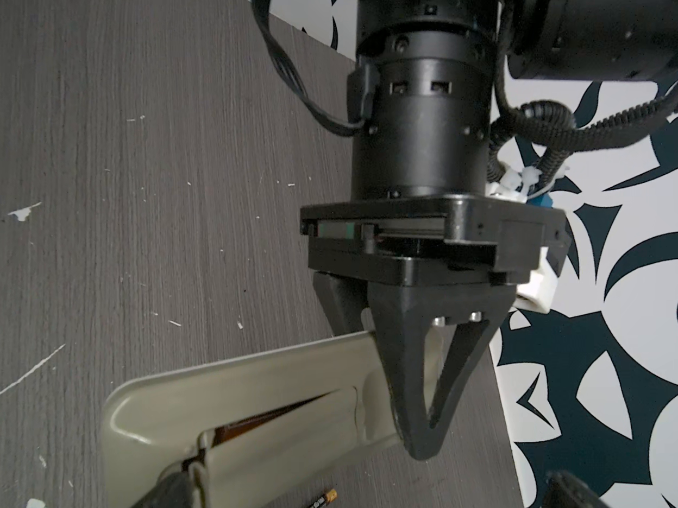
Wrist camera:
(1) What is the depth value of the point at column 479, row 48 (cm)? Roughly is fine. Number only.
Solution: 13
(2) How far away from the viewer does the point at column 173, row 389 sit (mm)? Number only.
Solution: 107
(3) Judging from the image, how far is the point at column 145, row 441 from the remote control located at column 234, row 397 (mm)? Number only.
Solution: 24
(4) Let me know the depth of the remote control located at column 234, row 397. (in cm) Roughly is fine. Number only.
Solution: 11
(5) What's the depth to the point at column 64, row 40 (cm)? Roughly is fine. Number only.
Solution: 36
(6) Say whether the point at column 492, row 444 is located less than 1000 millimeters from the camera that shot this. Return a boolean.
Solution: True
